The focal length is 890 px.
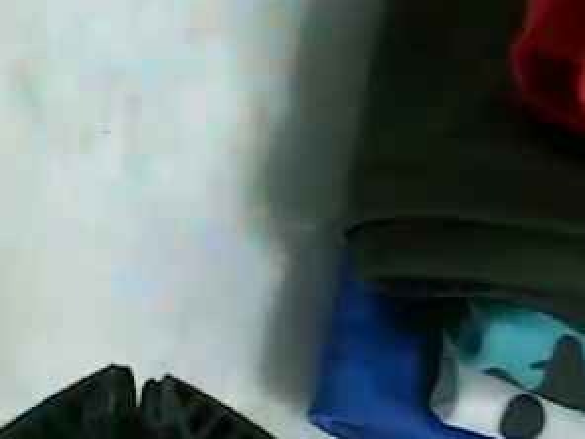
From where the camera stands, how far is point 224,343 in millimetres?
206

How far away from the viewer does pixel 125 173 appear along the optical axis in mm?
210

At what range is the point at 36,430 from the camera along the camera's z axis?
112mm

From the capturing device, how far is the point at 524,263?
0.168 m

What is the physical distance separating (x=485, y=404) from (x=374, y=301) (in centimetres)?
3.1

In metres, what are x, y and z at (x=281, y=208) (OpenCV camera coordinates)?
(-0.003, -0.003, 0.218)

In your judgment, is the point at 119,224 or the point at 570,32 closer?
the point at 570,32

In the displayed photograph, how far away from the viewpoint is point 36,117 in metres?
0.207

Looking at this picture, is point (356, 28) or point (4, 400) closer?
point (4, 400)

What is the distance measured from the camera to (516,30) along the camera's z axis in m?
0.184

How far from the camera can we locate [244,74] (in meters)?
0.225

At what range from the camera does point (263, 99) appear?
224mm

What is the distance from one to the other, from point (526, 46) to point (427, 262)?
0.139 feet

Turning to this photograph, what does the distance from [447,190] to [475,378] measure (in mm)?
40

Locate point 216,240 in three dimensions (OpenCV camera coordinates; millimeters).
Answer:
(-18, 5, 212)

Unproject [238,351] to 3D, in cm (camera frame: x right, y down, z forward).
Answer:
(-1.3, 3.1, 20.6)

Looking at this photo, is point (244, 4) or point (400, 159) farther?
point (244, 4)

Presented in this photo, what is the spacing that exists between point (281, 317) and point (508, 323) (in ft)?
0.184

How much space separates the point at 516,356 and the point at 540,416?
1.9 centimetres

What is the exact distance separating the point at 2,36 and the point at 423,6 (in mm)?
97

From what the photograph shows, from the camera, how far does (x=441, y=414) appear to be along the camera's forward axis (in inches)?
7.39
